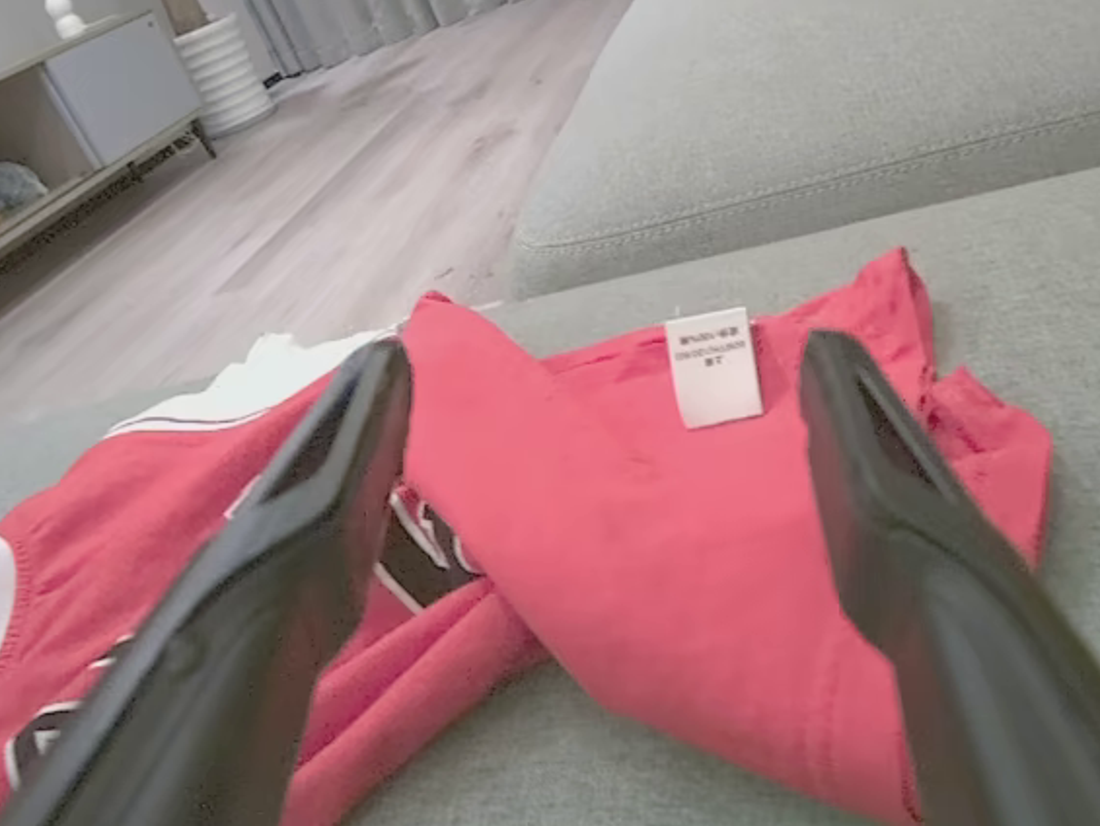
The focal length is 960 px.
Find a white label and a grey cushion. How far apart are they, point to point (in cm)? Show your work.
White label: pixel (707, 337), depth ≈ 29.4 cm
Grey cushion: pixel (966, 16), depth ≈ 62.0 cm
Gap in the image plane ≈ 28.3 cm
Depth gap = 62.0 - 29.4 = 32.6 cm
Distance = √(gap in the image plane² + depth gap²) = √(28.3² + 32.6²) = 43.2 cm
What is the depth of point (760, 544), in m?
0.210
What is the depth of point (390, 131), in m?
2.533
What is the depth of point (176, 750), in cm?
6.5
